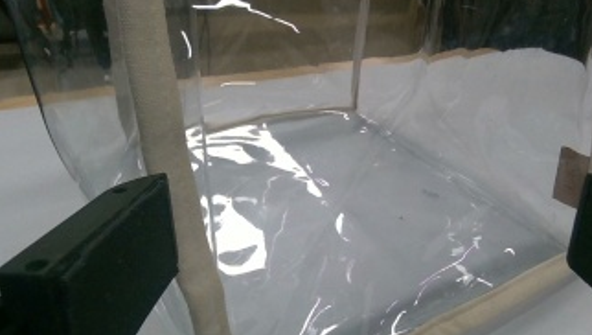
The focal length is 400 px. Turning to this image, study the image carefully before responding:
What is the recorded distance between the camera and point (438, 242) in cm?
22.1

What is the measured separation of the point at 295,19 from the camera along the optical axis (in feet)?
1.252

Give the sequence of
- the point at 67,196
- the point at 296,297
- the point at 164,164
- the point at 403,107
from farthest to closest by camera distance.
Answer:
the point at 403,107 > the point at 67,196 > the point at 296,297 > the point at 164,164

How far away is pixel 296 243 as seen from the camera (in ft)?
0.719

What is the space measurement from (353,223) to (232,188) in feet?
0.277

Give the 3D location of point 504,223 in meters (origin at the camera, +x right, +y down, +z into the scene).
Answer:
(0.130, 0.035, 0.236)

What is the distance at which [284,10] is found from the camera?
373 mm

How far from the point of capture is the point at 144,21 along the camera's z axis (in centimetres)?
8.5

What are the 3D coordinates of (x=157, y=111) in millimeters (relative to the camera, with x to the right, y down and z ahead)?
(-29, -12, 88)

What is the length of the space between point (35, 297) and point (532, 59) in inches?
13.44

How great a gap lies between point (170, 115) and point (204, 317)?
49 mm

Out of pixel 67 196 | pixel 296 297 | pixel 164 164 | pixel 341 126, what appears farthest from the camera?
pixel 341 126

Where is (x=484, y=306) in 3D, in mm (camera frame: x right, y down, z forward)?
(86, 64, 174)

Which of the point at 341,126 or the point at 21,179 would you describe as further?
the point at 341,126

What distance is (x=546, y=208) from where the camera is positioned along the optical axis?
0.823 feet

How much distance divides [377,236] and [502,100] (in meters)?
0.196

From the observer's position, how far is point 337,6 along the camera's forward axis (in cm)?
38.3

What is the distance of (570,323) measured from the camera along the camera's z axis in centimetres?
16.9

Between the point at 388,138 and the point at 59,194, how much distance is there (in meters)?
0.243

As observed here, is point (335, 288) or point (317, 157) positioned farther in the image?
point (317, 157)

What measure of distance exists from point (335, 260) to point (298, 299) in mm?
32

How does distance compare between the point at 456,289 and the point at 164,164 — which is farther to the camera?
the point at 456,289

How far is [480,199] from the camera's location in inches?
10.22
